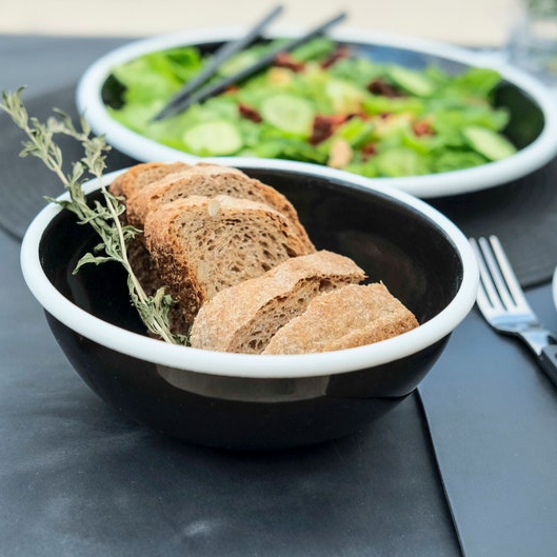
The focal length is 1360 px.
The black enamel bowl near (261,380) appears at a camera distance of 48.7 centimeters.
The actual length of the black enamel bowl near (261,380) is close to 15.4 centimeters.
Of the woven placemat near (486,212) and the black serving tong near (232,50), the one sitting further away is the black serving tong.
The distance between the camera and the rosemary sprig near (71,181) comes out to 54.5 centimeters.
